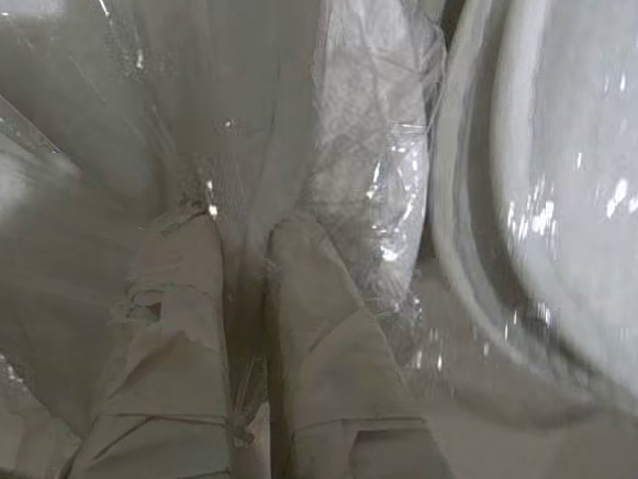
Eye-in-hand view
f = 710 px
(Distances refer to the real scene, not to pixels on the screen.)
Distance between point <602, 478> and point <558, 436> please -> About 3.8 centimetres
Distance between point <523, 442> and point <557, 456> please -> About 2.1 centimetres
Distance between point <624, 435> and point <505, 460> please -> About 6.7 centimetres
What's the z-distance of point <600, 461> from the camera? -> About 41.7 centimetres
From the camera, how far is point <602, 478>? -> About 42.0 centimetres
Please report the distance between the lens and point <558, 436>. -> About 40.9 centimetres
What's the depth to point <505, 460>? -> About 40.4 centimetres
